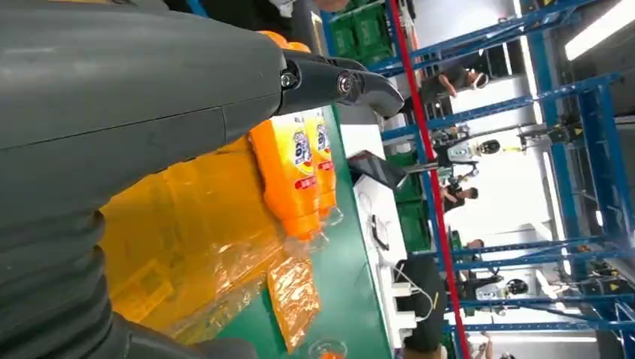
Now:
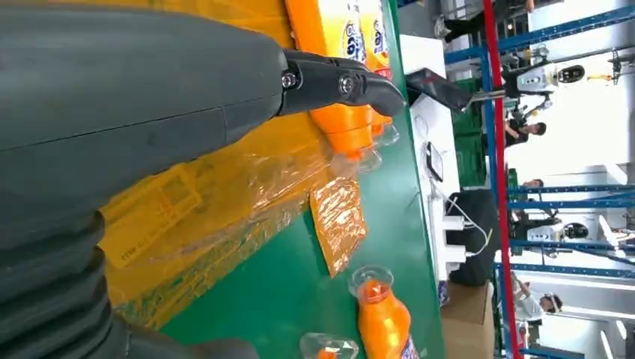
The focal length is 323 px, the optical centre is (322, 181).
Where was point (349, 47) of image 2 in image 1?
[297, 151]
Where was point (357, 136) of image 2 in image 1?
[306, 221]
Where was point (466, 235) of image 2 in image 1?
[415, 301]
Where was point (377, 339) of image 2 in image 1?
out of view
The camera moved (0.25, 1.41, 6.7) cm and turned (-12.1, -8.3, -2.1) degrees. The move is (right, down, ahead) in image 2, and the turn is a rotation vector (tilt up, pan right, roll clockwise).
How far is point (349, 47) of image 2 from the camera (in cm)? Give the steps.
In image 1: (297, 151)
Lens distortion: small
Without the rotation = (297, 151) rotated by (12.1, 8.3, 2.1) degrees = (346, 80)
Parallax in y = 80 - 47 = 33 px
Pixels from centre = 80 - 181 = -101 px
Depth = (focal length * move down - pixels from centre * move ahead) / parallax = (323 * 1.41 - (-101) * 6.7) / 33 = (455.43 - (-676.7)) / 33 = 1132.13 / 33 = 34.3 cm
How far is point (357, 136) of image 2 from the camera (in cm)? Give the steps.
In image 1: (306, 221)
Lens distortion: small
Without the rotation = (306, 221) rotated by (12.1, 8.3, 2.1) degrees = (353, 153)
Parallax in y = 153 - 136 = 17 px
Pixels from centre = 153 - 181 = -28 px
Depth = (focal length * move down - pixels from centre * move ahead) / parallax = (323 * 1.41 - (-28) * 6.7) / 17 = (455.43 - (-187.6)) / 17 = 643.03 / 17 = 37.8 cm
